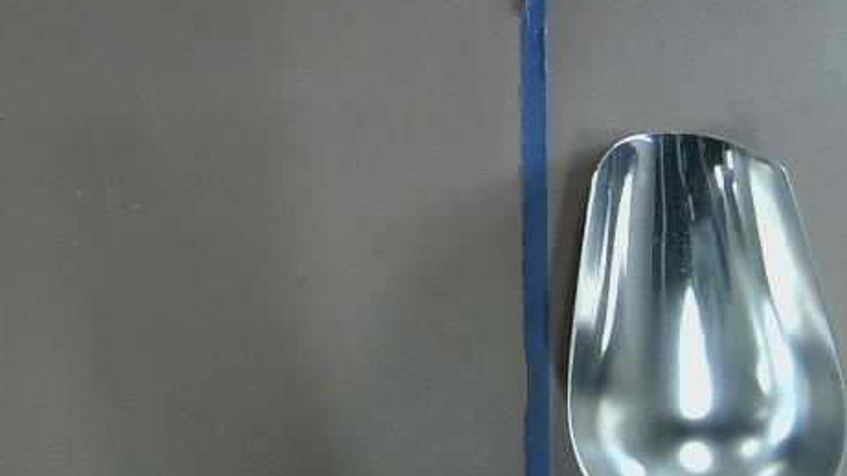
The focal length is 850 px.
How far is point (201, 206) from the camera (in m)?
0.344
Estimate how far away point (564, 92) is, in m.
0.336
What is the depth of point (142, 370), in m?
0.351
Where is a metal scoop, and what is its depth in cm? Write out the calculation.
Location: (706, 344)
Edges: (568, 365), (840, 365)
Span in pixels = 840 − 568 = 272 px
True span ≈ 10.3 cm
Depth = focal length × true span ÷ span in pixels = 850 × 10.3 ÷ 272 = 32.2 cm
